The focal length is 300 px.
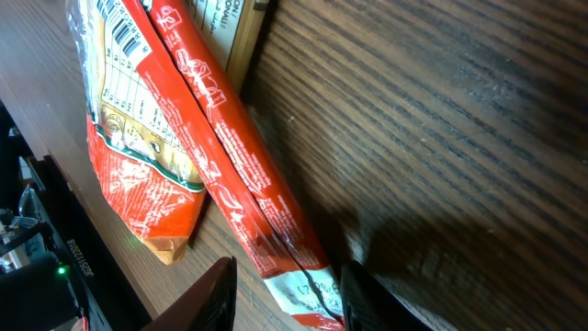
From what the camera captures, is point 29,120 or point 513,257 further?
point 29,120

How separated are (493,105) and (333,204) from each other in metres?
0.05

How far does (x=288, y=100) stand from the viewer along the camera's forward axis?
0.10m

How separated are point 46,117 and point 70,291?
0.18 metres

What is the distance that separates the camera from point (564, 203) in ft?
0.20

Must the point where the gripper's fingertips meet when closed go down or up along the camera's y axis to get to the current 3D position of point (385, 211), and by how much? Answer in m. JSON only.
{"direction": "up", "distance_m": 0.021}

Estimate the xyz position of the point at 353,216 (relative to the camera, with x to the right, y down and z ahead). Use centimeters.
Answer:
(2.0, 1.7, 9.6)

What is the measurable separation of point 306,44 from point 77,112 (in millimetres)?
238

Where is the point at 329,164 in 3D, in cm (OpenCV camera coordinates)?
(1.2, 0.0, 9.7)

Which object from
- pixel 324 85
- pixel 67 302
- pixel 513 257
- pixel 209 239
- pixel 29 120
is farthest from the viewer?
pixel 29 120

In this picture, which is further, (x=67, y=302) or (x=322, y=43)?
(x=67, y=302)

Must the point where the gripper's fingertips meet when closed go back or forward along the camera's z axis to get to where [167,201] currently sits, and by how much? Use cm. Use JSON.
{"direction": "forward", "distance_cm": 3.7}

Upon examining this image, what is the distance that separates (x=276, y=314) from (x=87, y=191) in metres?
0.24

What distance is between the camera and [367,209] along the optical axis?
0.09 metres

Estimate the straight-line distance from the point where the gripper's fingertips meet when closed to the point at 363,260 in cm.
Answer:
2.4

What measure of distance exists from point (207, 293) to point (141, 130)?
0.243 ft

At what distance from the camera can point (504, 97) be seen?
0.06 meters

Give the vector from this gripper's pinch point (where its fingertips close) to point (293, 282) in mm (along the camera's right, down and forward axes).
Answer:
(1, 7, 10)

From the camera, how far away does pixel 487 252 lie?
0.07m

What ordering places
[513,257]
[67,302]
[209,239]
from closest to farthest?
[513,257] → [209,239] → [67,302]

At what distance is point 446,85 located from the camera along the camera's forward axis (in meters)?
0.07

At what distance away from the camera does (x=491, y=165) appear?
6.8cm

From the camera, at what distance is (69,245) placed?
0.905 feet

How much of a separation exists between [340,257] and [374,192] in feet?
0.10

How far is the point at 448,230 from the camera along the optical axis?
78 millimetres

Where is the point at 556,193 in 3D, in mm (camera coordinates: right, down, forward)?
(56, 6, 62)
